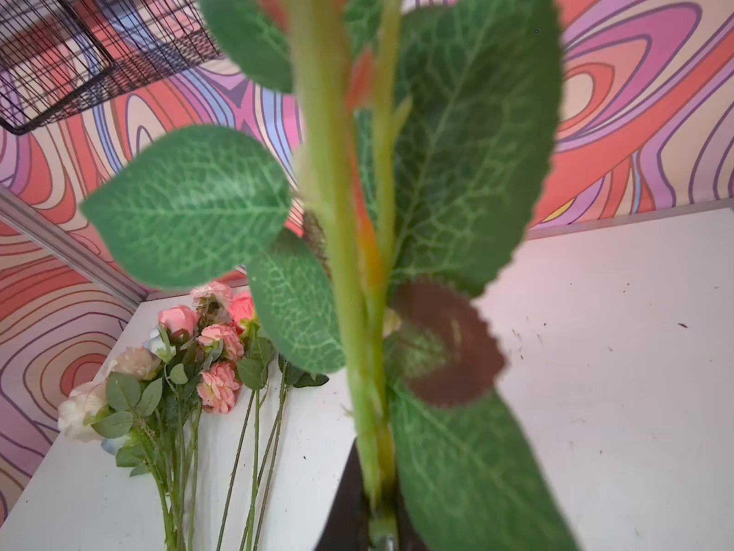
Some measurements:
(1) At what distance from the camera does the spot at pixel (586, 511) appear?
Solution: Around 28.3 centimeters.
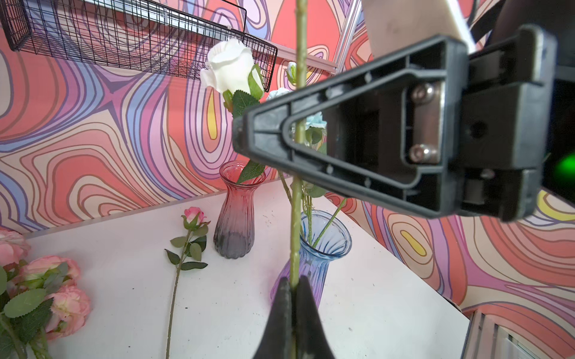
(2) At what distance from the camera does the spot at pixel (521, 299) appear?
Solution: Around 50.2 centimeters.
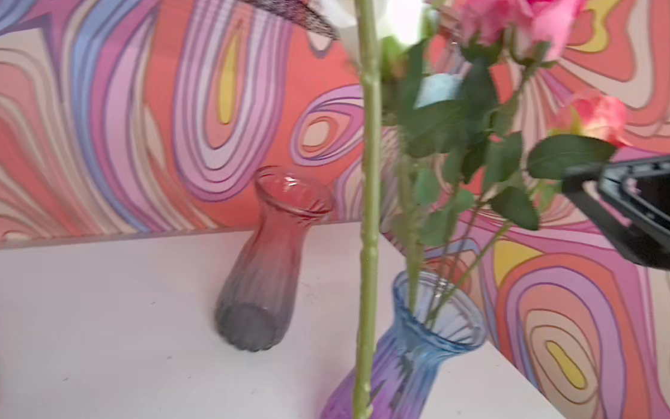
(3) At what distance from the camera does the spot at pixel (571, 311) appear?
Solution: Around 70.5 centimeters.
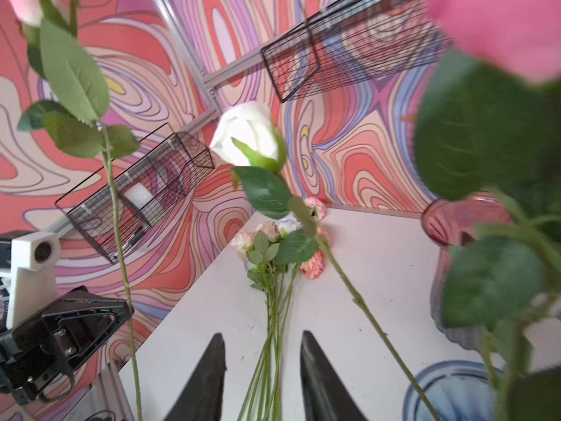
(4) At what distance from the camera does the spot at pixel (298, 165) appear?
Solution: Around 79.8 centimeters.
